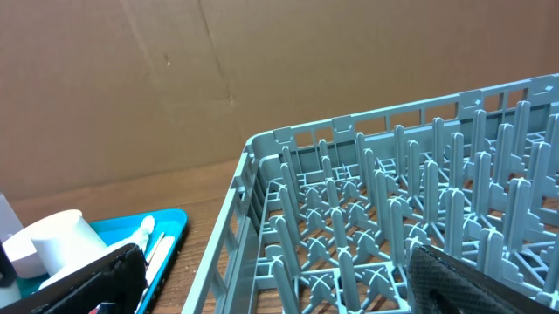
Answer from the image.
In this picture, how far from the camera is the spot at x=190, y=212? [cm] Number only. 49.3
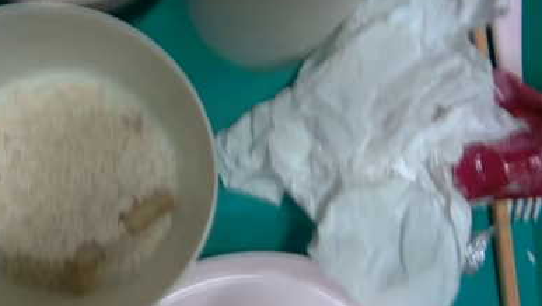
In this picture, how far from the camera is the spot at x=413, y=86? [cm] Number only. 19.4
